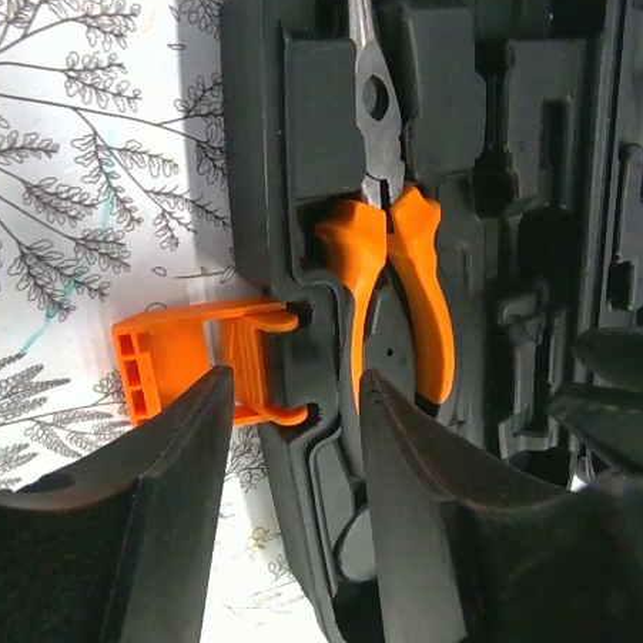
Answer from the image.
Follow the gripper's pointing line: does it get within 5 cm of the black tool case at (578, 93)?
Answer:
no
Side of the orange latch with respect to the end effector: left or right?
Answer:
left
